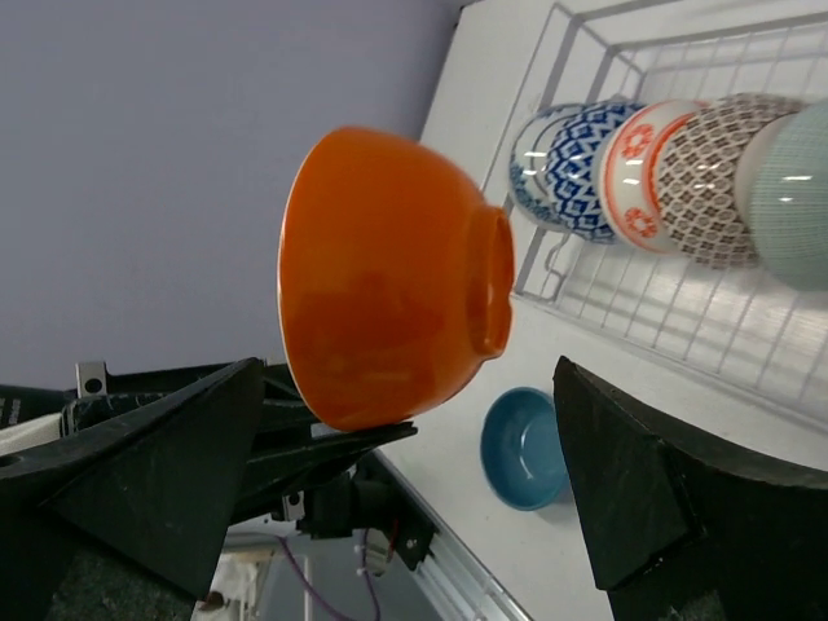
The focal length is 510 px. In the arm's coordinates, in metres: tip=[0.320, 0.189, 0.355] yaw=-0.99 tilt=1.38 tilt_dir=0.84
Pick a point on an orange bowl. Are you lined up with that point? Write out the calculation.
Orange bowl: pixel (397, 261)
Where the gripper would land, going straight down: (827, 446)
Offset right in the image ≈ 0.003 m
Offset up in the image ≈ 0.032 m
Image right, in the arm's axes = (cos(yaw), sin(yaw)) = (cos(-0.99), sin(-0.99)) = (0.549, -0.836)
Image up, in the arm's axes = (-sin(yaw), cos(yaw)) = (0.836, 0.549)
Move = offset right × image right + offset up × image up = 0.003 × (0.549, -0.836) + 0.032 × (0.836, 0.549) = (0.028, 0.015) m
Target = tip + move = (0.320, 0.189) + (0.028, 0.015) = (0.348, 0.204) m
Length of the move = √(0.028² + 0.015²) = 0.032 m
Lined up (within 0.02 m)? 0.032 ≥ 0.02, so no
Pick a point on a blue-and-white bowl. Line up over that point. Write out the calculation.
Blue-and-white bowl: pixel (578, 142)
Where the gripper would land, going straight down: (827, 446)
Offset right in the image ≈ -0.063 m
Offset up in the image ≈ 0.221 m
Image right, in the arm's axes = (cos(yaw), sin(yaw)) = (cos(-0.99), sin(-0.99)) = (0.549, -0.836)
Image up, in the arm's axes = (-sin(yaw), cos(yaw)) = (0.836, 0.549)
Move = offset right × image right + offset up × image up = -0.063 × (0.549, -0.836) + 0.221 × (0.836, 0.549) = (0.150, 0.174) m
Target = tip + move = (0.320, 0.189) + (0.150, 0.174) = (0.470, 0.363) m
Length of the move = √(0.150² + 0.174²) = 0.230 m
Lined up to begin with (within 0.02 m)? 0.230 ≥ 0.02, so no
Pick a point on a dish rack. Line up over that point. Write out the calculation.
Dish rack: pixel (734, 326)
Where the gripper would land, going straight down: (827, 446)
Offset right in the image ≈ -0.038 m
Offset up in the image ≈ 0.095 m
Image right, in the arm's axes = (cos(yaw), sin(yaw)) = (cos(-0.99), sin(-0.99)) = (0.549, -0.836)
Image up, in the arm's axes = (-sin(yaw), cos(yaw)) = (0.836, 0.549)
Move = offset right × image right + offset up × image up = -0.038 × (0.549, -0.836) + 0.095 × (0.836, 0.549) = (0.059, 0.084) m
Target = tip + move = (0.320, 0.189) + (0.059, 0.084) = (0.379, 0.273) m
Length of the move = √(0.059² + 0.084²) = 0.103 m
Lined up to begin with (within 0.02 m)? 0.103 ≥ 0.02, so no
